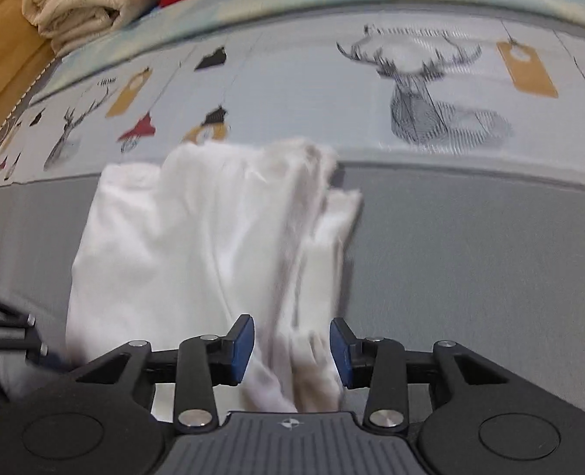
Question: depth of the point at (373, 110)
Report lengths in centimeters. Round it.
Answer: Approx. 31 cm

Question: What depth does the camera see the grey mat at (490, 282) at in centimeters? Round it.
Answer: Approx. 20 cm

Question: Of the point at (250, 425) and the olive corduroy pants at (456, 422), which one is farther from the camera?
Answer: I can't tell, because I don't see any olive corduroy pants.

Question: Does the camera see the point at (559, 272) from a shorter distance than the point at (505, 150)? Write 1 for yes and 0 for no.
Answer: 1

